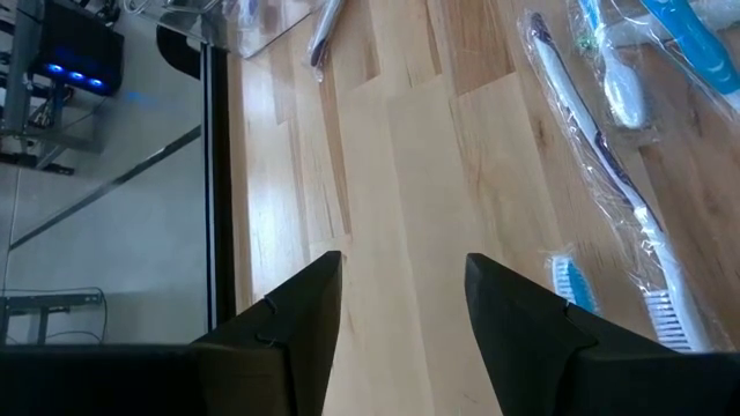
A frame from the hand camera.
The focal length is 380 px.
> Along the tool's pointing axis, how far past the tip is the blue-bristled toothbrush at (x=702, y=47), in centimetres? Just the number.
8.0
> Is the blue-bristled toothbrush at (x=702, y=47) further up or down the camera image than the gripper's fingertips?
up
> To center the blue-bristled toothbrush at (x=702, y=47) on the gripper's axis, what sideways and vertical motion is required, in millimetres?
right: 133, up: 67
